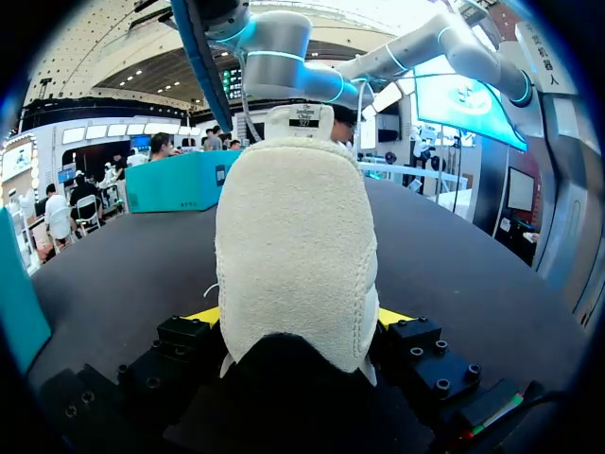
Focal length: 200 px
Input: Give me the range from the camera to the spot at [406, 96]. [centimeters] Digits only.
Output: 383.8
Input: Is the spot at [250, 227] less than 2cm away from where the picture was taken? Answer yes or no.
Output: no
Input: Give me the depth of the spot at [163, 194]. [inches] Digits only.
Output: 16.5
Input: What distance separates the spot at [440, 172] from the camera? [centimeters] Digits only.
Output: 134.7
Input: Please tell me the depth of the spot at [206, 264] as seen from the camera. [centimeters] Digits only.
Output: 21.8
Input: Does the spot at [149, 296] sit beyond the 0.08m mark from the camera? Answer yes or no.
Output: yes
